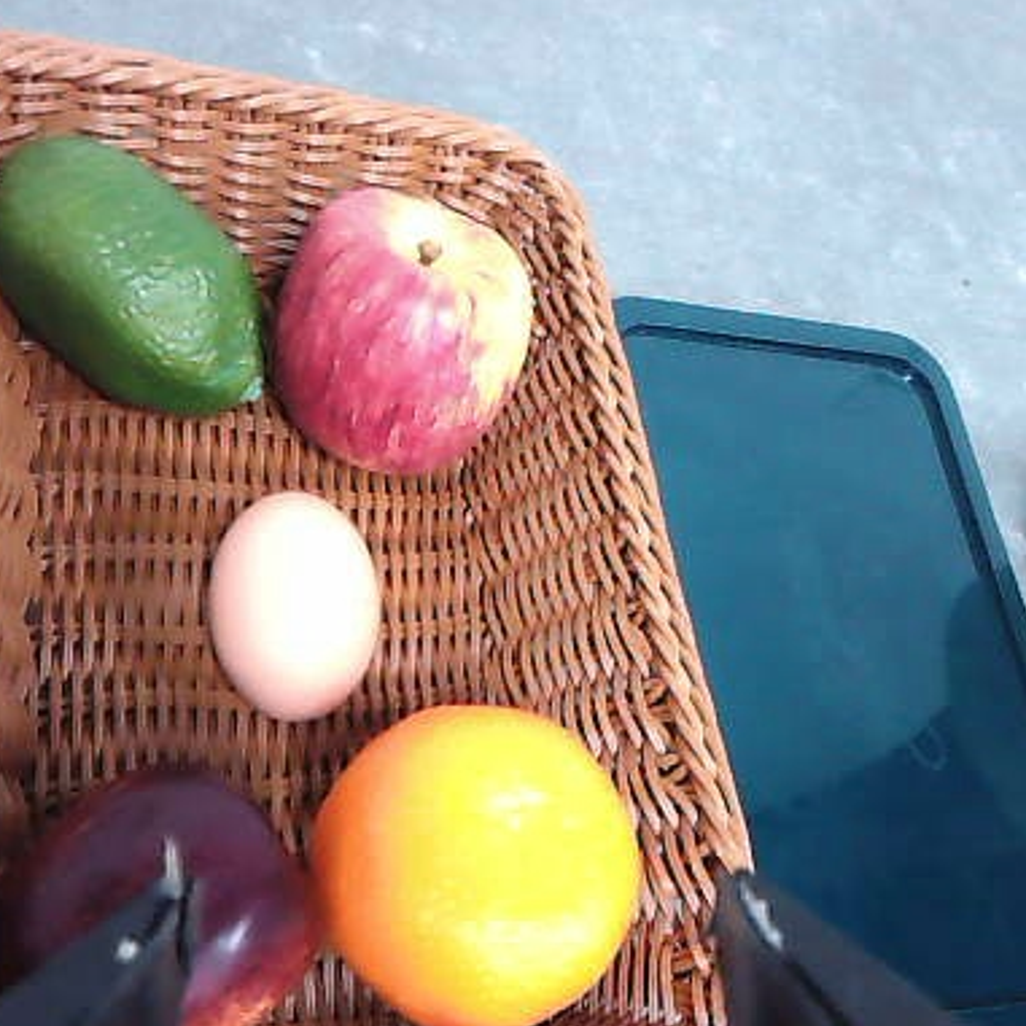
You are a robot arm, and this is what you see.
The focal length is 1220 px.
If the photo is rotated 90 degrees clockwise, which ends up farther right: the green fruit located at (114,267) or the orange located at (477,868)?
the green fruit
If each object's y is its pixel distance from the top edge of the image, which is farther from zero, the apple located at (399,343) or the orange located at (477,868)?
the orange
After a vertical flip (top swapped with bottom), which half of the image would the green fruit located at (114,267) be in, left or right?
left
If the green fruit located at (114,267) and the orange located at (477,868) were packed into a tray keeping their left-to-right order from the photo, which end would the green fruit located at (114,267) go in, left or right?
left
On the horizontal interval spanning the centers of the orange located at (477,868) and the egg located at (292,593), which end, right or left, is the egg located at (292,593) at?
left
